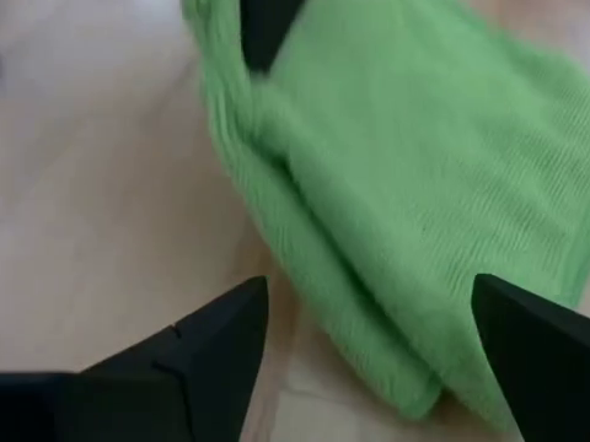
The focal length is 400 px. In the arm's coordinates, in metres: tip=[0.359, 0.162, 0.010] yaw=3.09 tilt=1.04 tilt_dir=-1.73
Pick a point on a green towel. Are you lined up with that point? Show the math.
Green towel: at (416, 145)
Going straight down, the gripper lands at: (369, 290)
Offset right in the image ≈ 0.026 m
Offset up in the image ≈ 0.074 m
Image right, in the arm's axes = (cos(yaw), sin(yaw)) = (cos(3.09), sin(3.09)) = (-0.999, 0.052)
Image up, in the arm's axes = (-sin(yaw), cos(yaw)) = (-0.052, -0.999)
Move = offset right * image right + offset up * image up = 0.026 * (-0.999, 0.052) + 0.074 * (-0.052, -0.999) = (-0.030, -0.073) m
Goal = tip + move = (0.359, 0.162) + (-0.030, -0.073) = (0.329, 0.089) m
Distance to move = sqrt((-0.030)^2 + (-0.073)^2) = 0.079 m
Lined up (within 0.02 m)? 0.079 >= 0.02, so no
